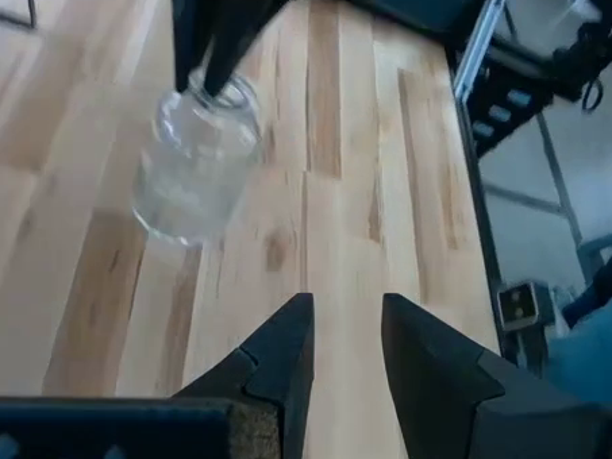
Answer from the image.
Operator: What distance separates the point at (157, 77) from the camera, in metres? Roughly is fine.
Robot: 0.43 metres
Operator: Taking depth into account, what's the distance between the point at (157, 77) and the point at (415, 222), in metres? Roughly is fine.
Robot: 0.31 metres
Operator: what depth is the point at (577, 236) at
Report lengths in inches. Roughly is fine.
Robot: 82 inches
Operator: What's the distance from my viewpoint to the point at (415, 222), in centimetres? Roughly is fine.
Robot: 48 centimetres
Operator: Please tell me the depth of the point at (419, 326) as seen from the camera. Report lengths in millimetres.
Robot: 84 millimetres
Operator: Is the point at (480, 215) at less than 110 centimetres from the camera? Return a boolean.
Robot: true
